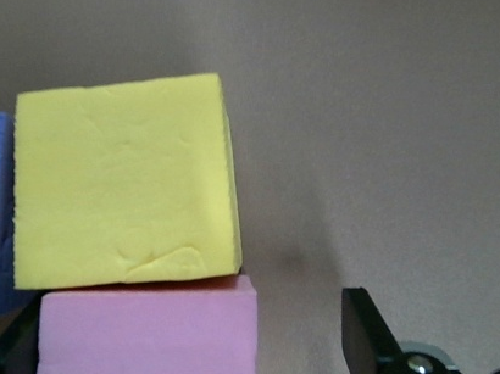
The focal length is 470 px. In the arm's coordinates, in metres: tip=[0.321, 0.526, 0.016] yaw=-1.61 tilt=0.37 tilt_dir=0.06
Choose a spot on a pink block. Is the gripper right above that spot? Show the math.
Pink block: at (146, 350)
Where the gripper would land: (204, 303)
Offset right in the picture ≈ -0.012 m
Offset up in the picture ≈ -0.008 m
Picture right, in the arm's axes = (cos(yaw), sin(yaw)) = (cos(-1.61), sin(-1.61)) = (-0.039, -0.999)
Picture up, in the arm's axes = (-sin(yaw), cos(yaw)) = (0.999, -0.039)
Move = offset right × picture right + offset up × picture up = -0.012 × (-0.039, -0.999) + (-0.008) × (0.999, -0.039) = (-0.008, 0.012) m
Target = tip + move = (0.321, 0.526) + (-0.008, 0.012) = (0.313, 0.538) m
Distance to move = √((-0.008)² + 0.012²) = 0.014 m
Lined up (within 0.02 m)? 0.014 < 0.02, so yes
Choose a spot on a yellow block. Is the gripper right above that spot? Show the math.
Yellow block: at (125, 178)
Where the gripper would land: (204, 303)
Offset right in the picture ≈ -0.020 m
Offset up in the picture ≈ 0.039 m
Picture right, in the arm's axes = (cos(yaw), sin(yaw)) = (cos(-1.61), sin(-1.61)) = (-0.039, -0.999)
Picture up, in the arm's axes = (-sin(yaw), cos(yaw)) = (0.999, -0.039)
Move = offset right × picture right + offset up × picture up = -0.020 × (-0.039, -0.999) + 0.039 × (0.999, -0.039) = (0.040, 0.018) m
Target = tip + move = (0.321, 0.526) + (0.040, 0.018) = (0.361, 0.544) m
Distance to move = √(0.040² + 0.018²) = 0.044 m
Lined up (within 0.02 m)? 0.044 ≥ 0.02, so no
